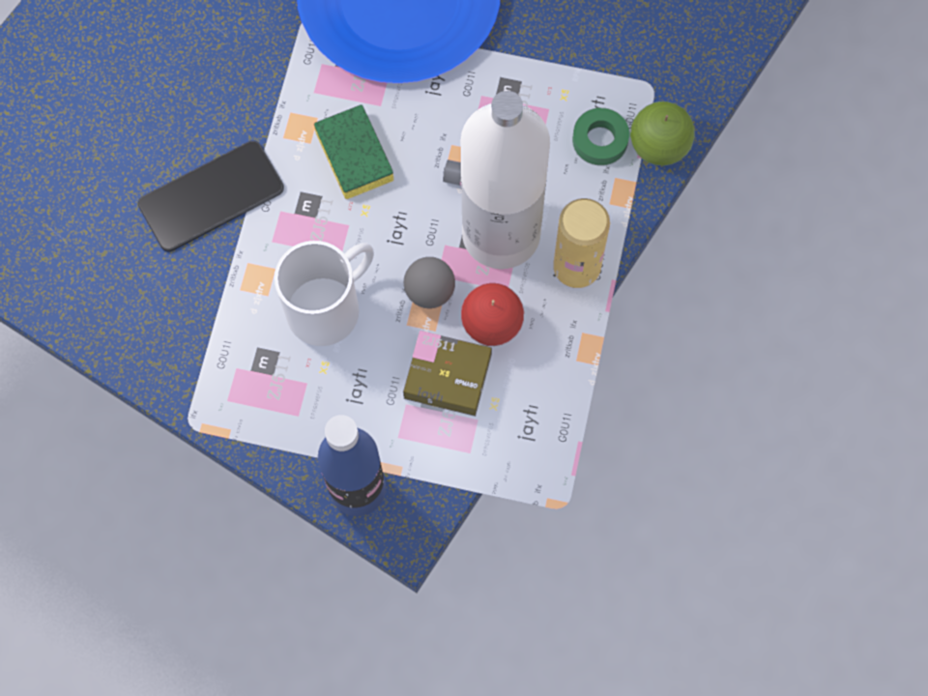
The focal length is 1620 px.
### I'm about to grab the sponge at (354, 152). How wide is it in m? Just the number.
0.06

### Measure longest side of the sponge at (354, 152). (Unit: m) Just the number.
0.10

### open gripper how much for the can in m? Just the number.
0.05

